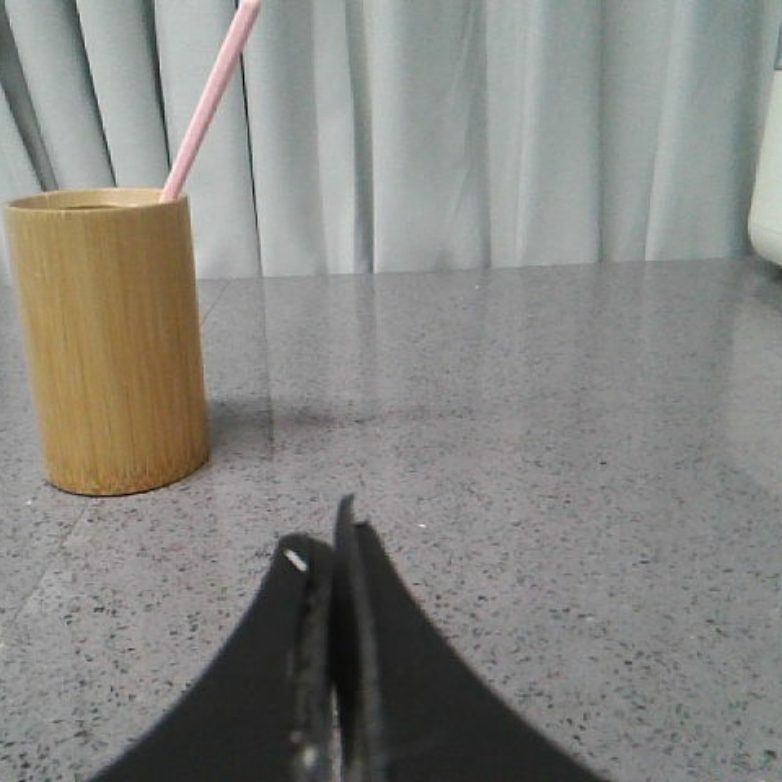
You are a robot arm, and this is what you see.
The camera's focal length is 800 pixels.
Could you tell me the width of the yellow-brown bamboo holder in mm? Leave out the unit.
Answer:
78
How far does the yellow-brown bamboo holder extend at its longest in mm? Leave out the unit.
Answer:
150
please estimate depth for the pink chopstick
Give it in mm. Leave out the unit.
Answer:
344
